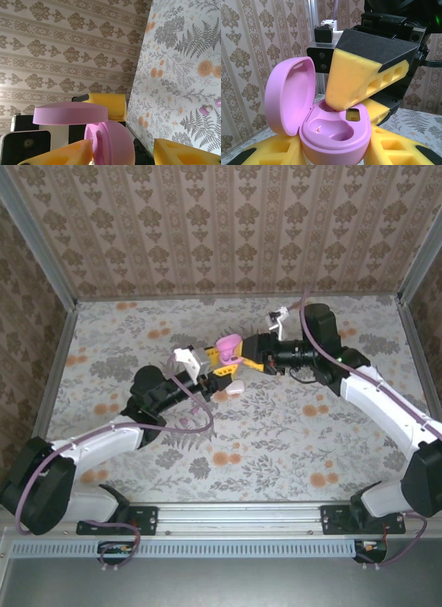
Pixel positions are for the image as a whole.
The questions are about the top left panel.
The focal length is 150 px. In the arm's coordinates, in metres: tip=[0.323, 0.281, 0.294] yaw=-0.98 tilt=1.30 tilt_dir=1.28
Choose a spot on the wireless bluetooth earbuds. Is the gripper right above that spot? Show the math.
Wireless bluetooth earbuds: at (205, 110)
Going straight down, the gripper lands at: (123, 145)
Gap right in the picture: about -0.133 m, after correcting for the viewing angle (in raw pixels, the point is right of the landing spot)
Gap up in the picture: about 0.082 m
Picture right, in the arm's axes = (cos(yaw), sin(yaw)) = (cos(-0.98), sin(-0.98)) = (0.557, -0.830)
Picture up, in the arm's axes = (-sin(yaw), cos(yaw)) = (0.830, 0.557)
Move = gap right * picture right + gap up * picture up = -0.133 * (0.557, -0.830) + 0.082 * (0.830, 0.557) = (-0.006, 0.156) m
New position = tip + move = (0.323, 0.281) + (-0.006, 0.156) = (0.317, 0.437) m
Distance to move = sqrt((-0.006)^2 + 0.156^2) = 0.156 m
Lined up (within 0.02 m)? 0.156 >= 0.02, so no
